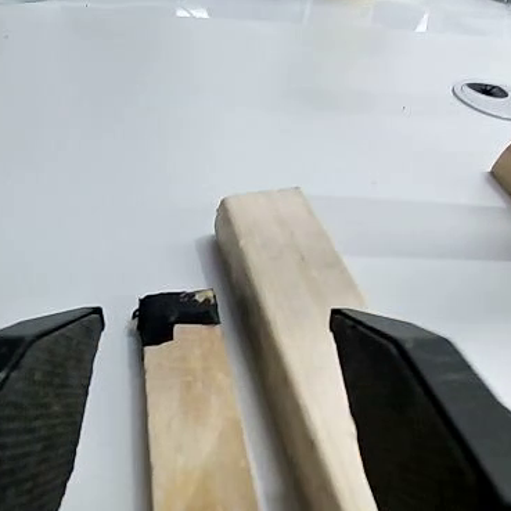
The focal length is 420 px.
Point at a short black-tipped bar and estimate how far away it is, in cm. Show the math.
Location: (187, 456)
Edges: (147, 448), (245, 440)
Size in the image = √((245 − 147)² + (448 − 440)²) = 98 px
Real size ≈ 2.5 cm
Distance = focal length × real size ÷ size in the image = 420 × 2.5 ÷ 98 = 10.7 cm
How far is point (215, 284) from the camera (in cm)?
15.8
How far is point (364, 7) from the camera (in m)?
0.421
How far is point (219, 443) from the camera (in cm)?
10.8
